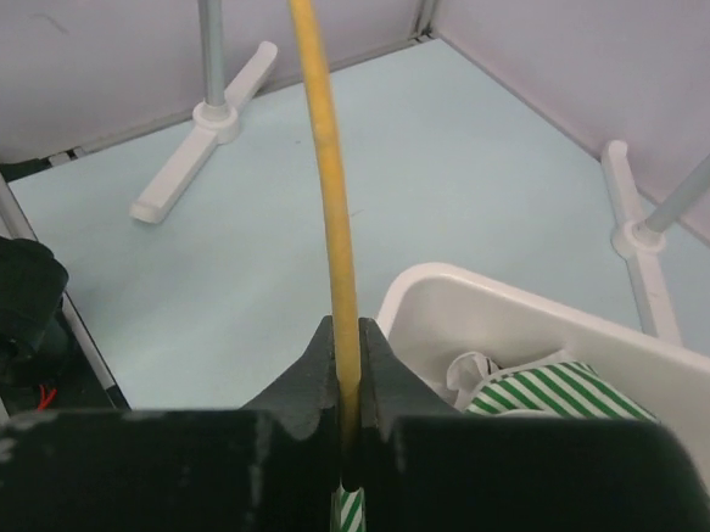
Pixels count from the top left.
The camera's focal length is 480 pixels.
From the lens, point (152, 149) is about 23.5 inches away.
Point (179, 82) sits 26.3 inches from the camera.
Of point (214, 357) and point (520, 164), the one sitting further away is point (520, 164).
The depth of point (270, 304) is 19.5 inches.
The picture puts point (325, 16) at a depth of 29.5 inches.
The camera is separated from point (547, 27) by 28.6 inches.
